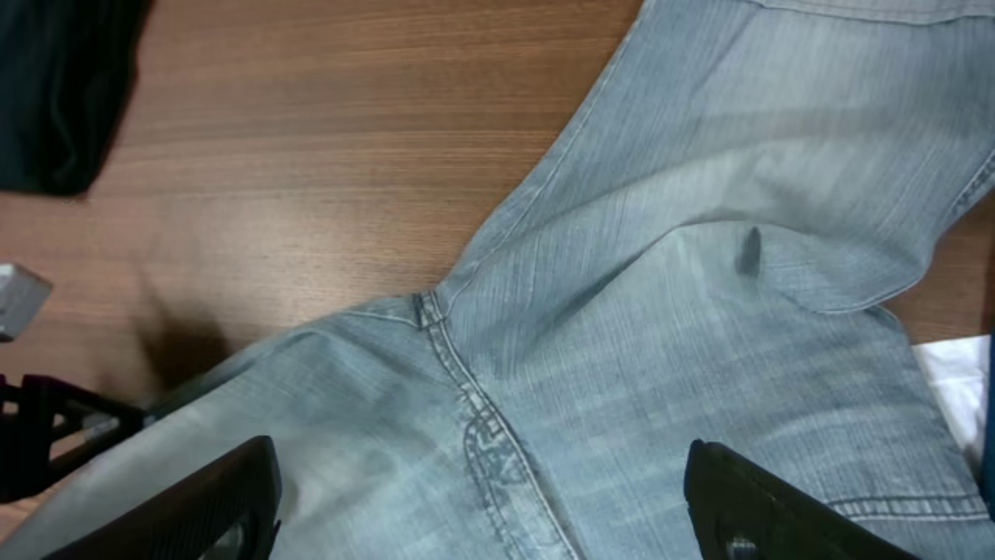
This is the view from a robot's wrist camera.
Which way to the denim shorts seen at <650, 318> from the tool tip, left or right? Tell me briefly.
Right, I think.
Along the approach vector, what's the offset from the TCP to the denim shorts seen at <650, 318> in cm? No need to be exact. Tell me briefly.
Approx. 19 centimetres.
